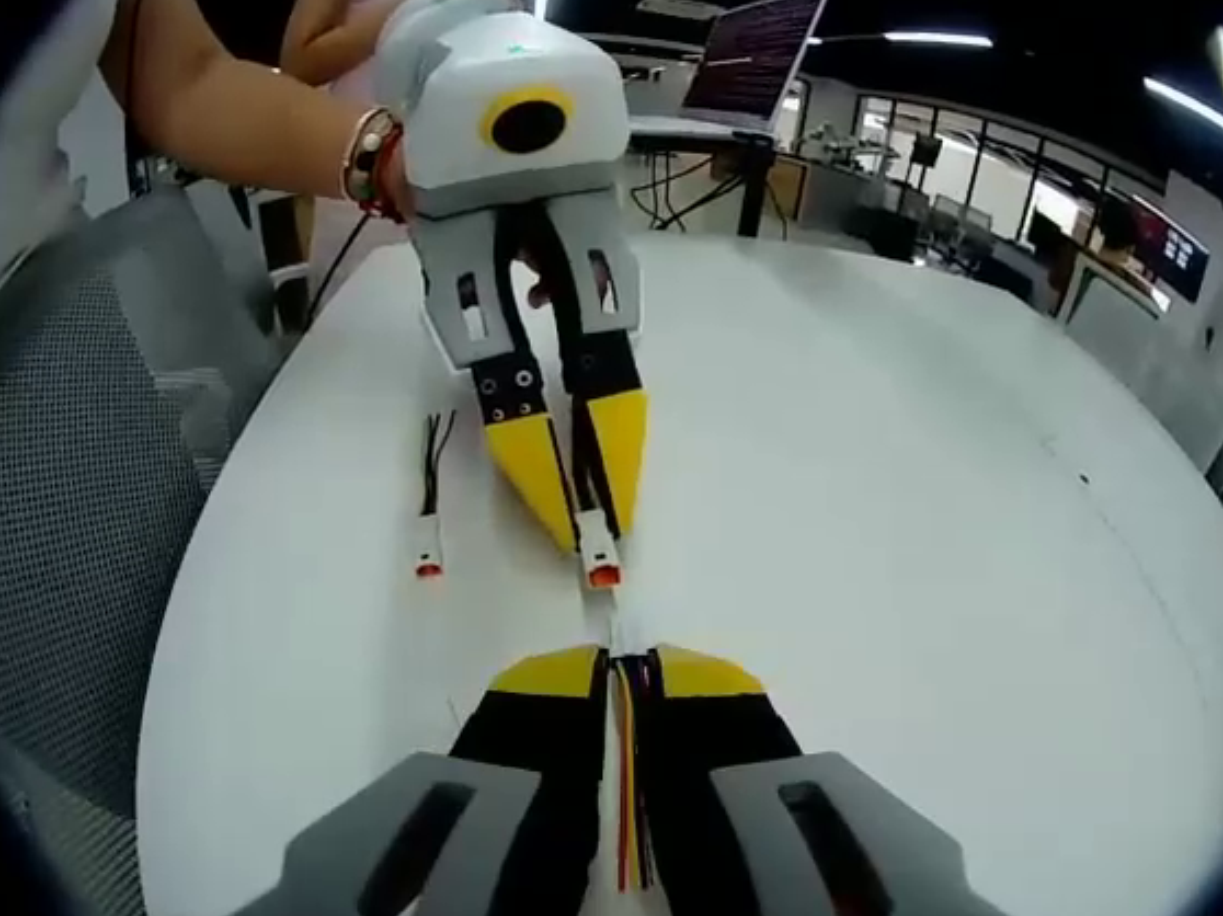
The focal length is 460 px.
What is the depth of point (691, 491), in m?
0.204
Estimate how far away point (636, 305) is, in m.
0.162
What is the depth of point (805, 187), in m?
4.053
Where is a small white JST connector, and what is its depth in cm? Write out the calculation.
Pixel: (595, 537)
Edges: (588, 512), (606, 586)
Apparent size = sqrt((606 - 588)^2 + (586 - 512)^2) = 76 px
Real size ≈ 2.6 cm
Distance from the camera = focal length * real size / apparent size = 460 * 2.6 / 76 = 15.7 cm
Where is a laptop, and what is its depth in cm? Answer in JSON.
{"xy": [737, 88], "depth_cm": 50.7}
